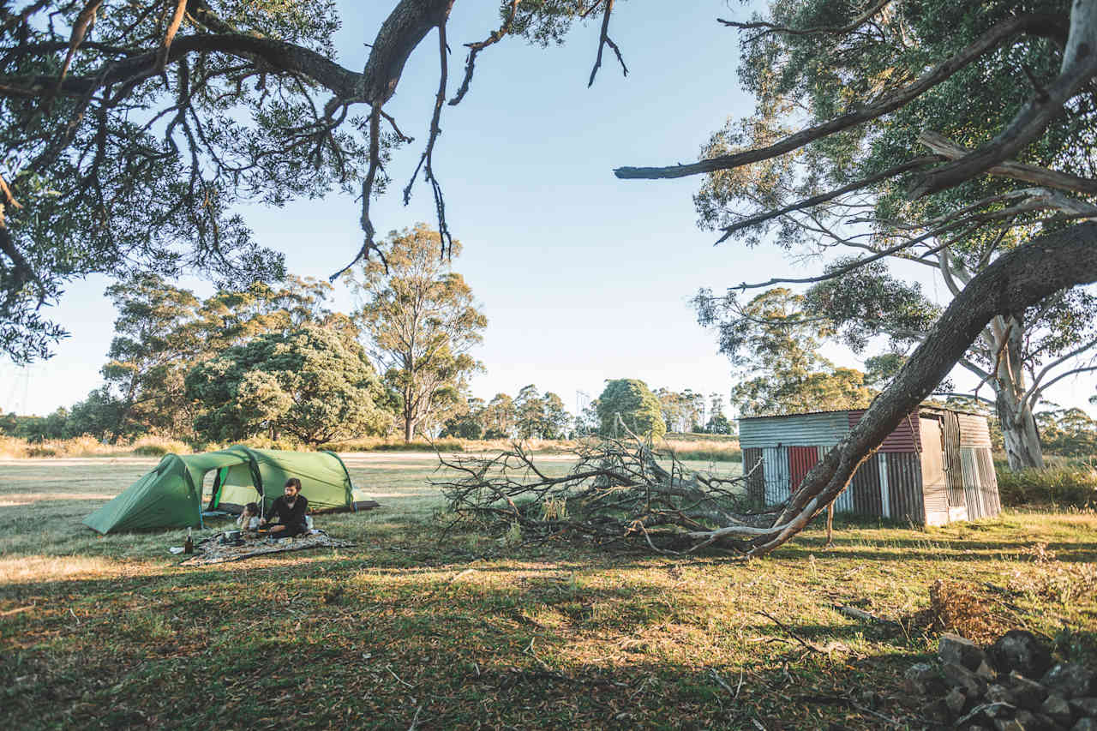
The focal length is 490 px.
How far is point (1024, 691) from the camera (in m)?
2.527
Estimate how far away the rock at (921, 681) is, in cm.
301.7
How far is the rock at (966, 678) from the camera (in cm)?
279.7
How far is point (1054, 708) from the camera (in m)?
2.387
